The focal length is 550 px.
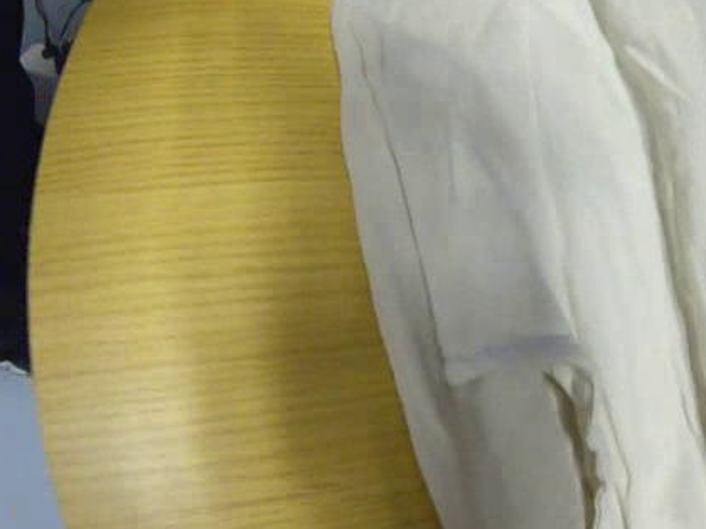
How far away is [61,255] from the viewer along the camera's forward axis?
130 millimetres

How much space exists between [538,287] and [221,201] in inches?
3.74

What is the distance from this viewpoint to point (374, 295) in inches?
5.75

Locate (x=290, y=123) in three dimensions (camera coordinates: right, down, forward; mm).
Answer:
(-20, -48, 156)

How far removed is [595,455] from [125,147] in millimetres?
173

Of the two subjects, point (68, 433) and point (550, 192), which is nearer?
point (68, 433)

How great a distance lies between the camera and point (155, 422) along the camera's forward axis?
12.4cm

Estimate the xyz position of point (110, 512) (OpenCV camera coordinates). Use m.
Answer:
(-0.065, 0.065, 0.114)

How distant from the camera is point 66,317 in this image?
125mm

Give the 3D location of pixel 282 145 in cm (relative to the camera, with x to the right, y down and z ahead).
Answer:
(-2.1, -3.9, 15.4)

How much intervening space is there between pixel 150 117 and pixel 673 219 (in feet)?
0.617

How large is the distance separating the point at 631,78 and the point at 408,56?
0.344 ft

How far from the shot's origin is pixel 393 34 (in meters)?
0.169

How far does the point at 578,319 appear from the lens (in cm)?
15.4

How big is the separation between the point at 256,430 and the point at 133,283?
0.053 metres

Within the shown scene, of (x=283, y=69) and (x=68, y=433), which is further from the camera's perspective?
(x=283, y=69)

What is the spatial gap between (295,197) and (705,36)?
25.8 cm

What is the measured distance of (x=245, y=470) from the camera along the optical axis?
12.5 cm

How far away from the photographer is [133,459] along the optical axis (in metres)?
0.120

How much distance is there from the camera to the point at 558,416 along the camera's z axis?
14.2 centimetres
